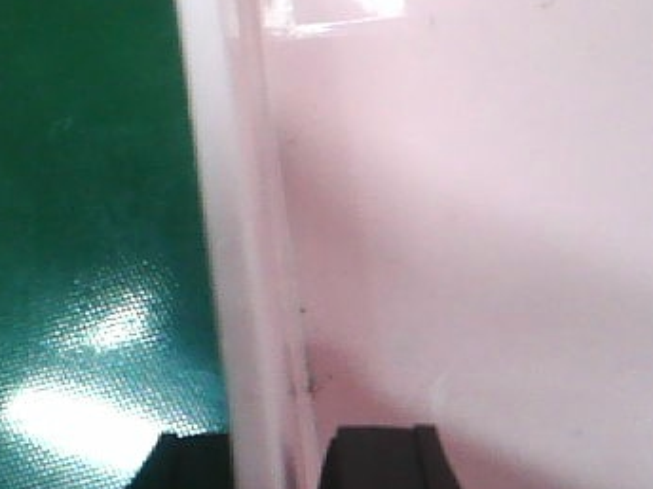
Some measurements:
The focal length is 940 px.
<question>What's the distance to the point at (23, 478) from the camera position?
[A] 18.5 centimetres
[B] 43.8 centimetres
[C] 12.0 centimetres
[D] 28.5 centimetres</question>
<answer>A</answer>
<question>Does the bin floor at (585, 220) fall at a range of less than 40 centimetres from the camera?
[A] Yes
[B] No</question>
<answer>A</answer>
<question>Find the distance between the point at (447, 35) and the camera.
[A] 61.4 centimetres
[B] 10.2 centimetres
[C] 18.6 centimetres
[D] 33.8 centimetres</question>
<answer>C</answer>
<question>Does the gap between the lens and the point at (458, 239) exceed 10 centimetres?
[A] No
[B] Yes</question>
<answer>B</answer>
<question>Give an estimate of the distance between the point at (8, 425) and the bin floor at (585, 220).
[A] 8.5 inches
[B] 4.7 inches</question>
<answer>B</answer>
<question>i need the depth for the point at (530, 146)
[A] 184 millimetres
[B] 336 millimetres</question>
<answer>A</answer>
